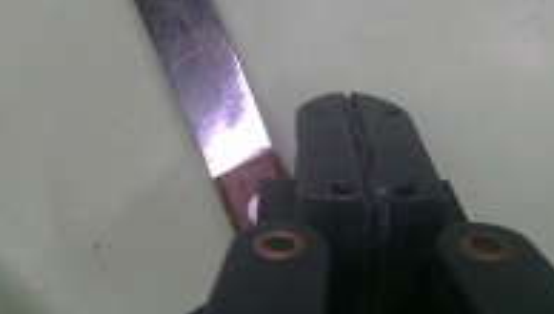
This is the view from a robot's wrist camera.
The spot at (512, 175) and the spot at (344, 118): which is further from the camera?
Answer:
the spot at (512, 175)
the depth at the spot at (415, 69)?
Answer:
12.4 cm
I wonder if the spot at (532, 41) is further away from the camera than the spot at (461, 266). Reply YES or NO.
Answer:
YES
